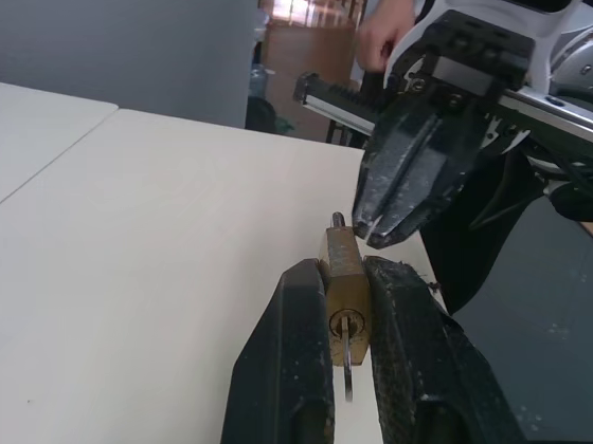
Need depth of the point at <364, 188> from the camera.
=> ~11.4 centimetres
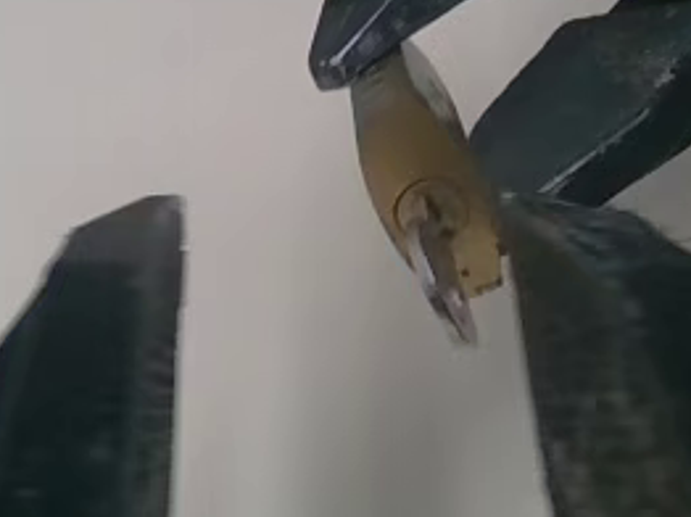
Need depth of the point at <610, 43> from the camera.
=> ~15.3 centimetres
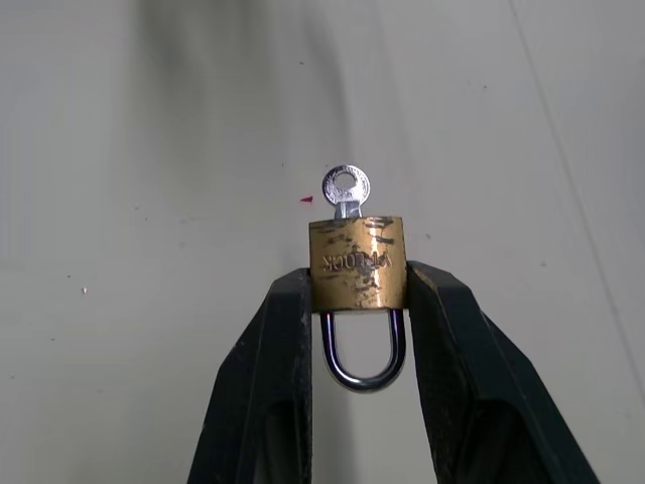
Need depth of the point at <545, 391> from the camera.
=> ~6.1 centimetres
